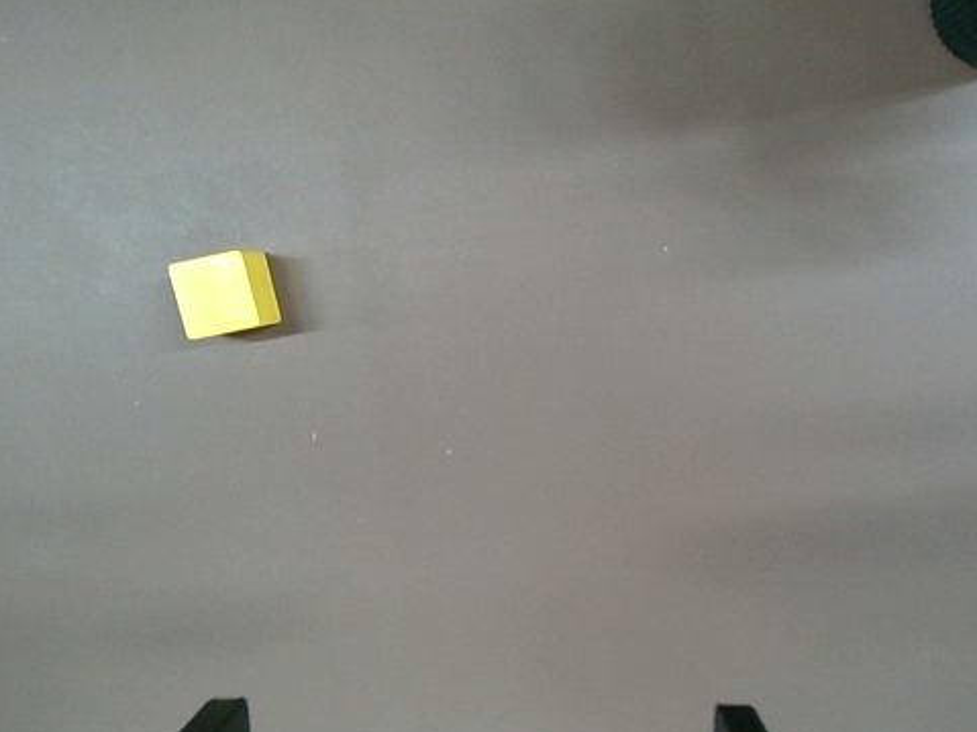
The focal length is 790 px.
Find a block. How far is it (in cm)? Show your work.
Pixel: (219, 296)
Edge pixels: (177, 303), (273, 284)
Apparent size = √((273 − 177)² + (303 − 284)²) = 98 px
Physical size ≈ 6.2 cm
Depth = focal length × physical size ÷ apparent size = 790 × 6.2 ÷ 98 = 50.0 cm
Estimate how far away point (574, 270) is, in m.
0.547
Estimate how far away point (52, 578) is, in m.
0.596
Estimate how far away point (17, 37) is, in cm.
52.1
